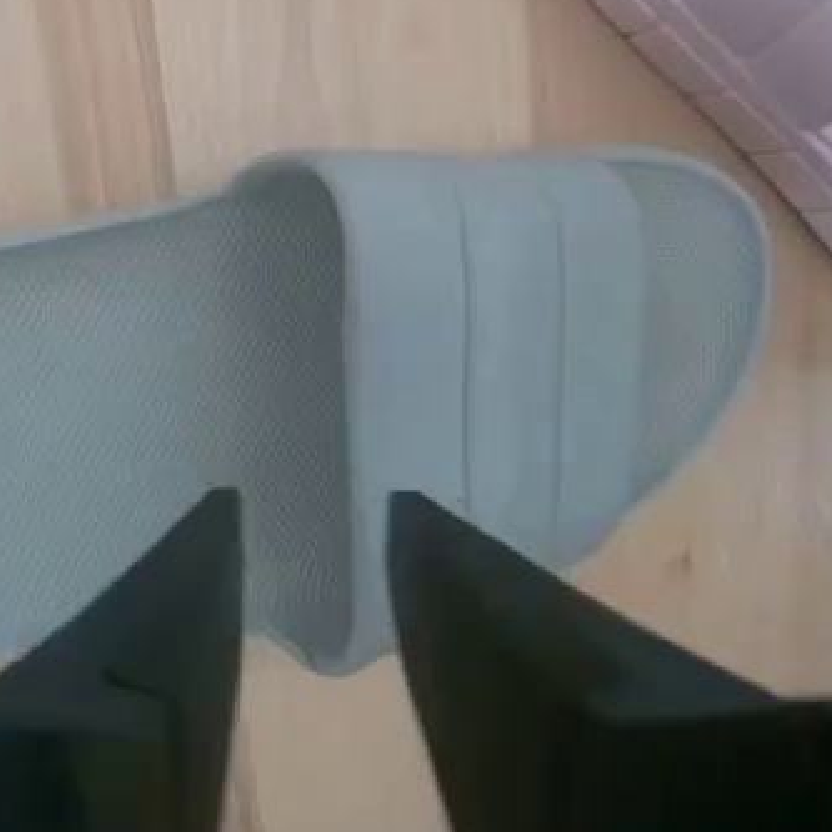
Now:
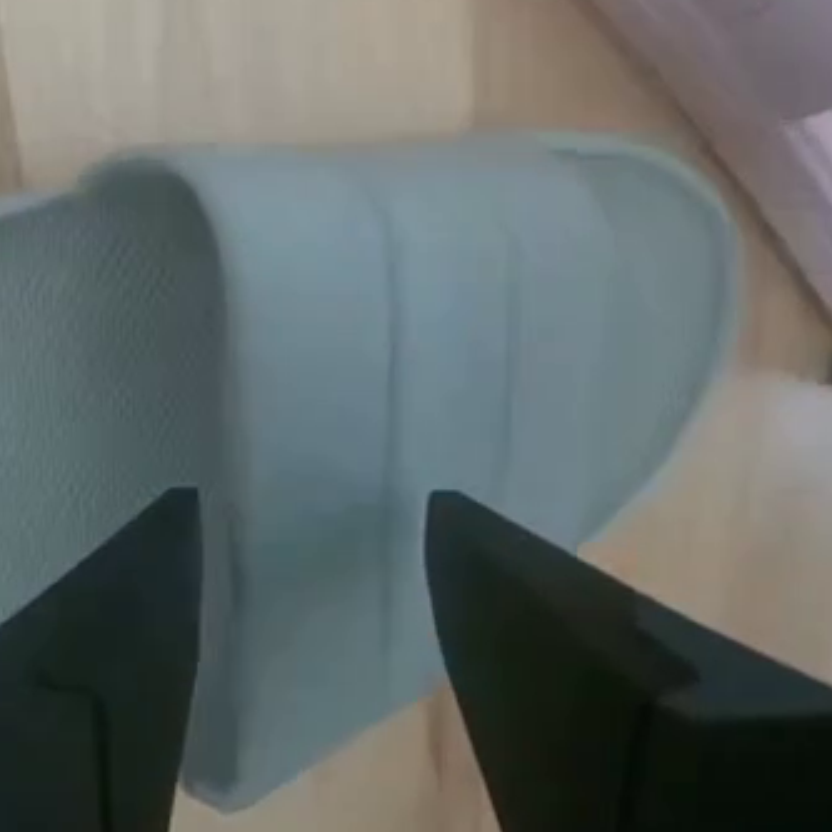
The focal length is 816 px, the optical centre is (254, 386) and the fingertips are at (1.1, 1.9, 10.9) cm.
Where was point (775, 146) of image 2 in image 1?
[804, 155]
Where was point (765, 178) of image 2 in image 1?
[800, 185]
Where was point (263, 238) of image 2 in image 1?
[375, 227]
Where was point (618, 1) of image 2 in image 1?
[653, 37]
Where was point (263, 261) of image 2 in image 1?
[375, 245]
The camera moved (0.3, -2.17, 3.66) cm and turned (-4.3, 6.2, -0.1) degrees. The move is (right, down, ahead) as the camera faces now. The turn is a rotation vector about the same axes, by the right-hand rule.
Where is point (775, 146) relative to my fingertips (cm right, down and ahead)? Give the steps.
In image 1: (804, 155)
Lens distortion: small
With the camera's turn undone = (804, 155) rotated by (4.3, -6.2, 0.1) degrees = (695, 105)
Disparity in x = 695 - 775 = -80 px
Pixels from centre = 695 - 254 = 441 px
Depth = (focal length × move right - pixels from centre × move ahead) / disparity = (816 × 0.3 - 441 × 3.66) / (-80) = (244.8 - 1614.06) / (-80) = -1369.26 / (-80) = 17.1 cm
Right of the camera ≈ 11.1 cm
Down from the camera ≈ -5.1 cm
Offset = (right, down, depth) - fingertips = (11.1, -5.1, 17.1) - (1.1, 1.9, 10.9) = (10.0, -7.0, 6.2) cm
Between the fingers? no
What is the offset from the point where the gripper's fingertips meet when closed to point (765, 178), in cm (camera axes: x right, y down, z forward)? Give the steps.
In image 1: (800, 185)
Lens distortion: small
With the camera's turn undone = (800, 185) rotated by (4.3, -6.2, 0.1) degrees = (690, 135)
Disparity in x = 690 - 765 = -75 px
Pixels from centre = 690 - 254 = 436 px
Depth = (focal length × move right - pixels from centre × move ahead) / disparity = (816 × 0.3 - 436 × 3.66) / (-75) = (244.8 - 1595.76) / (-75) = -1350.96 / (-75) = 18.0 cm
Right of the camera ≈ 11.4 cm
Down from the camera ≈ -4.7 cm
Offset = (right, down, depth) - fingertips = (11.4, -4.7, 18.0) - (1.1, 1.9, 10.9) = (10.3, -6.6, 7.1) cm
Between the fingers? no
